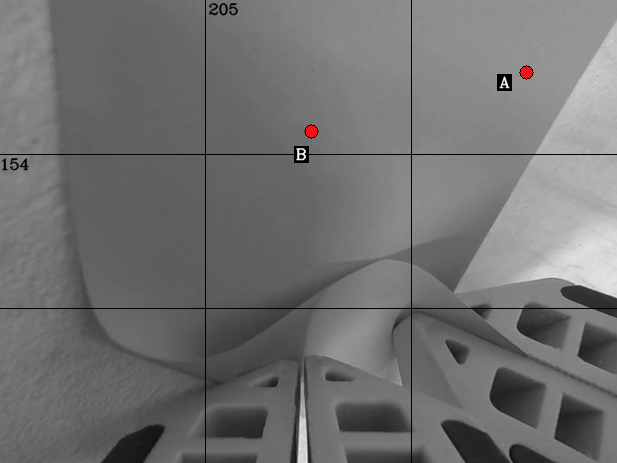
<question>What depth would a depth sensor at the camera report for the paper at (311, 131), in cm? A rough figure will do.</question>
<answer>The depth is 6 cm.</answer>
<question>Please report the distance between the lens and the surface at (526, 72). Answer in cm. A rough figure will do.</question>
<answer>It's 8 cm away.</answer>
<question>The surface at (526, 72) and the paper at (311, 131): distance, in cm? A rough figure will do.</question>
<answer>My estimate is 5 cm.</answer>
